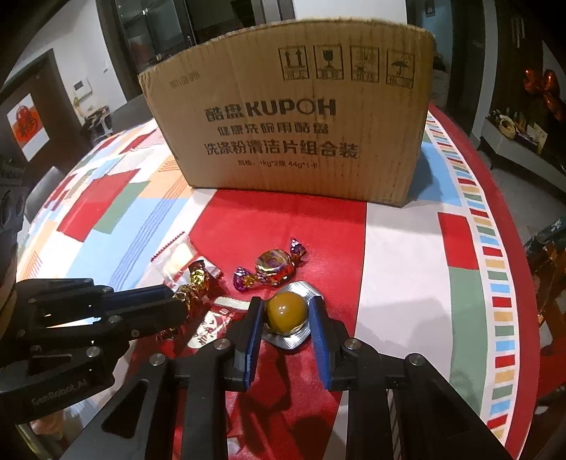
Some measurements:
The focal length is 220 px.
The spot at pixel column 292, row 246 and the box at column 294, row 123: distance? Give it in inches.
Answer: About 3.5 inches
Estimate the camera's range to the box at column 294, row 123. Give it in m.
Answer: About 0.140 metres
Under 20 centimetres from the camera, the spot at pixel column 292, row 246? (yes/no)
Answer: Yes
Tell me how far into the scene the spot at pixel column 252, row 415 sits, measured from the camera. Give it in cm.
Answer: About 10.1 centimetres
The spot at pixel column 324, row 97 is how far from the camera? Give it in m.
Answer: About 0.116 metres
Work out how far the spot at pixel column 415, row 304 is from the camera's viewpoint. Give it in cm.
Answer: About 12.7 centimetres
